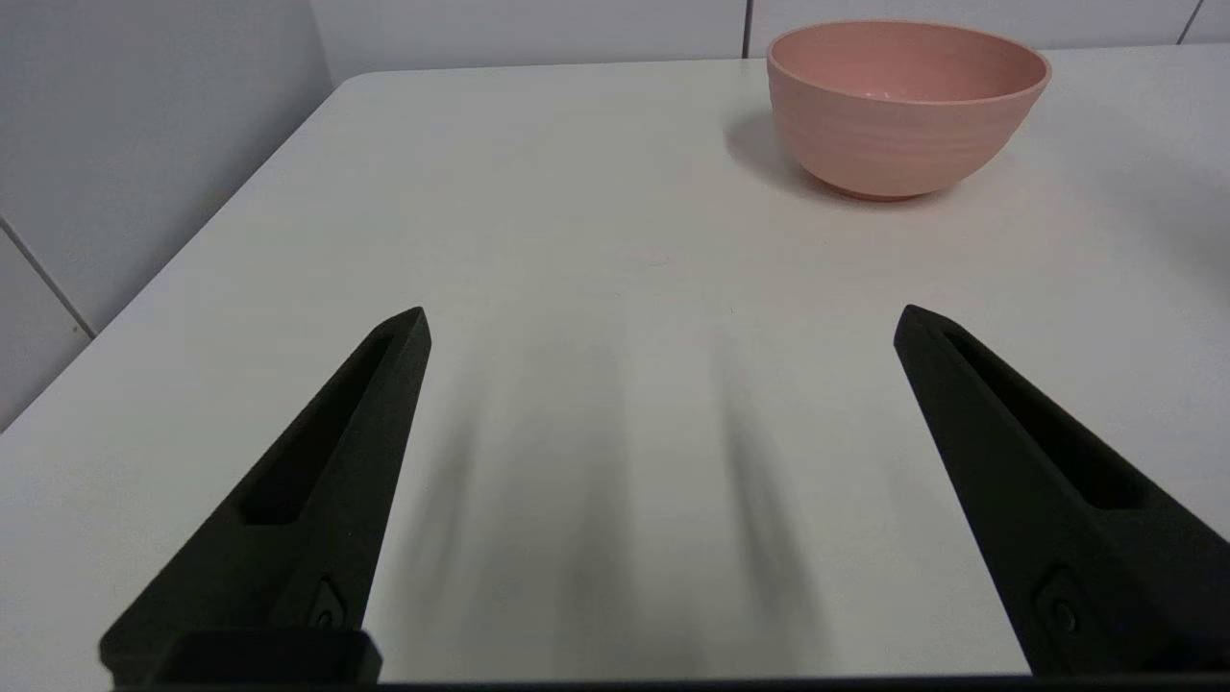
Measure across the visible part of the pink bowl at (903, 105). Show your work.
Actual size ≈ 12.8 cm
Opposite edges: (772, 110), (1030, 110)
Apparent size = 1030 - 772 = 258 px
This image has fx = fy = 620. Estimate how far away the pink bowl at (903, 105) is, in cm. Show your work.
Distance from the camera = focal length * actual size / apparent size = 620 * 12.8 / 258 = 30.8 cm
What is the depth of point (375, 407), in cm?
9.1
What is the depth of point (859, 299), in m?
0.29
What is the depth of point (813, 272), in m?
0.31
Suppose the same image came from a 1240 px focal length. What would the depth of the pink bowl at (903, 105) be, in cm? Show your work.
Distance from the camera = focal length * actual size / apparent size = 1240 * 12.8 / 258 = 61.5 cm
